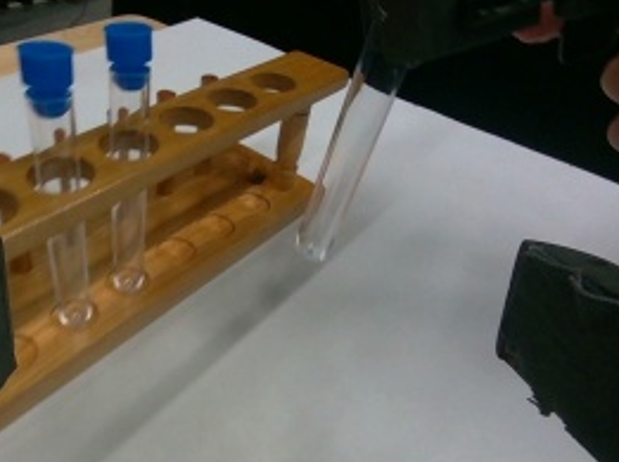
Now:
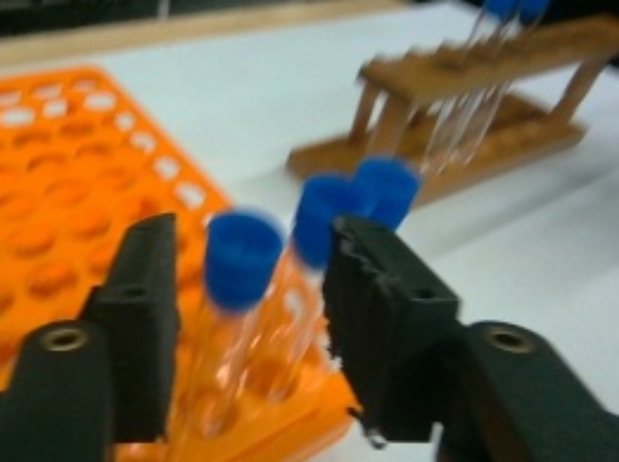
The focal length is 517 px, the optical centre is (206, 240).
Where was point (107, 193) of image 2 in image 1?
out of view
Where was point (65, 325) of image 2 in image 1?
on the gripper
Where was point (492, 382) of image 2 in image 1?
on the gripper
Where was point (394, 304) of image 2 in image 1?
on the gripper
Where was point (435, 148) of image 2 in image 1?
[64, 293]
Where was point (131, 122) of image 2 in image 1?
out of view
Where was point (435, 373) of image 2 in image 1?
on the gripper
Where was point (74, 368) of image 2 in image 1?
on the gripper
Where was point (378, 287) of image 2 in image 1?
on the gripper
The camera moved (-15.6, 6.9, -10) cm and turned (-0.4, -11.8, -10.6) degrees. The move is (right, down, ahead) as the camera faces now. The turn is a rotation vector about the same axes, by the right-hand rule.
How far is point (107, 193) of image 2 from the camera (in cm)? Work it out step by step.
In image 1: out of view, so can't triangulate
Depth ≈ 21.9 cm
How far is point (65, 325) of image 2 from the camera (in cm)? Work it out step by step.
In image 1: it moves with the camera, so can't triangulate
Depth ≈ 7.5 cm
